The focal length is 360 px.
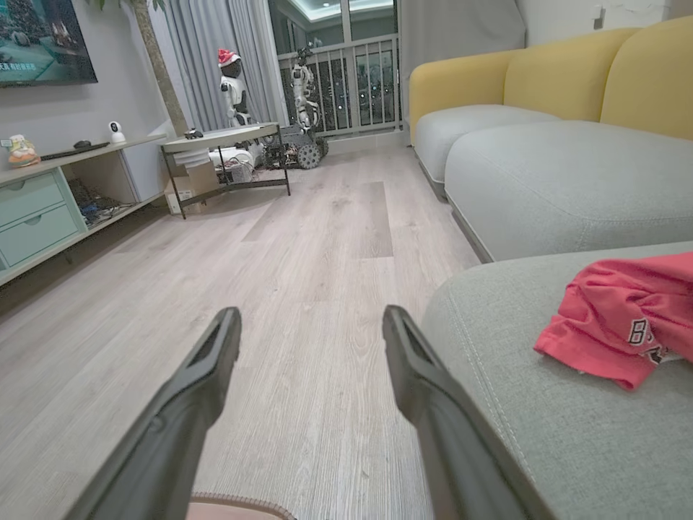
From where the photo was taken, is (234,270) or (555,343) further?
(234,270)

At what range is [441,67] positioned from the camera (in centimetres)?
258.1

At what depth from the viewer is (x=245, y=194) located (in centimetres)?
258.5

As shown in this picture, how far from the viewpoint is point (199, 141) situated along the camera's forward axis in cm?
208.8

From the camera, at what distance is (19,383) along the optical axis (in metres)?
0.927

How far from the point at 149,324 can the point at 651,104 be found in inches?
71.59

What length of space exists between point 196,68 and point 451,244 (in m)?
3.052

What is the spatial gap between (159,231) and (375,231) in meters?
1.319

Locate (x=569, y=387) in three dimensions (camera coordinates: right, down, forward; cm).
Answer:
(18.2, 10.5, 31.3)

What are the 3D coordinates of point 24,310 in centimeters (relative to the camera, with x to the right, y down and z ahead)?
(-131.8, 20.7, 133.3)

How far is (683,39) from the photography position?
1124 mm

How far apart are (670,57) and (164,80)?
2.784 meters

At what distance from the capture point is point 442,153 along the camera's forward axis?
69.34 inches

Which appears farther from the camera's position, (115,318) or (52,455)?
(115,318)

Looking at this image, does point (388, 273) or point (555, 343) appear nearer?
point (555, 343)

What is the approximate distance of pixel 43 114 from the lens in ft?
5.821

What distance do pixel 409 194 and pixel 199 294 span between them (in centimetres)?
127.2

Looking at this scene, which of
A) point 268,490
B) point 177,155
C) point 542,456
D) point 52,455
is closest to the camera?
point 542,456

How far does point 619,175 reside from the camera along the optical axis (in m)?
0.798

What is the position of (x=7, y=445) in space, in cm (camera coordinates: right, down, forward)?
(-77.6, 42.9, 73.1)

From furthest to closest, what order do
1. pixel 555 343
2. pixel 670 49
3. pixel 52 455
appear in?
pixel 670 49 > pixel 52 455 > pixel 555 343

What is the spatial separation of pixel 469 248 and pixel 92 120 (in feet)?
7.639

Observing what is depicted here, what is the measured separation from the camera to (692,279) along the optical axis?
274 millimetres
